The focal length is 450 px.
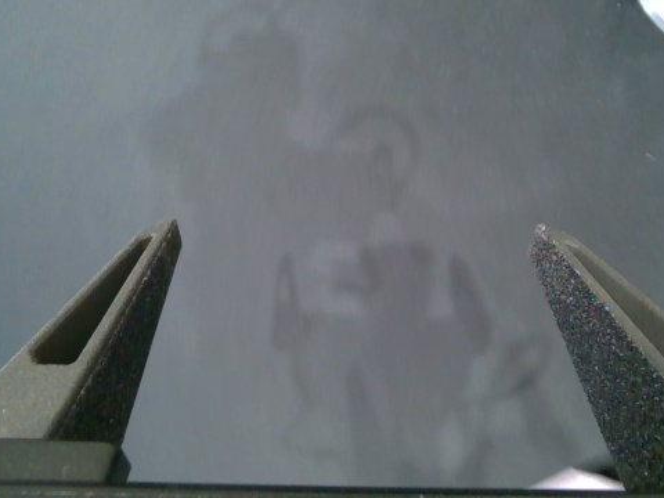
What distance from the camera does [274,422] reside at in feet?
0.95

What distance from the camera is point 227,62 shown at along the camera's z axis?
0.931ft

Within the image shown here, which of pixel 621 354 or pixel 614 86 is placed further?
pixel 614 86

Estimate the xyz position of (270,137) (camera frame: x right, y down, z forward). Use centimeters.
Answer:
(-3.9, -7.1, 28.4)

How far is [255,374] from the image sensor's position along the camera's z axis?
0.29 m

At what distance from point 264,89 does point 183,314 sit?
0.509ft

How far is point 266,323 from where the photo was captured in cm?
28.9

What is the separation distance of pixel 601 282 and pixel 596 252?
198 mm

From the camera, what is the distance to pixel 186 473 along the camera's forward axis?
0.30m

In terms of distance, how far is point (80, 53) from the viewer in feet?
0.95

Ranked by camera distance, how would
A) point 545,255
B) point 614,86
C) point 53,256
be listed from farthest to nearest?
point 53,256 → point 614,86 → point 545,255

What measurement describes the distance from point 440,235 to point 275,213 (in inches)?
4.09

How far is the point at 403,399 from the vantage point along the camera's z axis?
0.28m

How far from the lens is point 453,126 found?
27.7cm

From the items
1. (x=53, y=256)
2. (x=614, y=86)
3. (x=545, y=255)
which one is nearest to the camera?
(x=545, y=255)

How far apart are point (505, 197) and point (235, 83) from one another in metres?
0.18

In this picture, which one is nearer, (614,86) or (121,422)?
(121,422)

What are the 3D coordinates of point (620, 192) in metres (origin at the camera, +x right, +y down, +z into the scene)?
(0.172, -0.034, 0.272)

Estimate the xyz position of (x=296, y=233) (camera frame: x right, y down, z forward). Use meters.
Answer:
(-0.023, -0.010, 0.286)

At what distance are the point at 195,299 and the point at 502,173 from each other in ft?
0.69

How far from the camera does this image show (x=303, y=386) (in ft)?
0.95

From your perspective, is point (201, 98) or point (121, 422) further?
point (201, 98)

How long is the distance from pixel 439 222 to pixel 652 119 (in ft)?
0.45
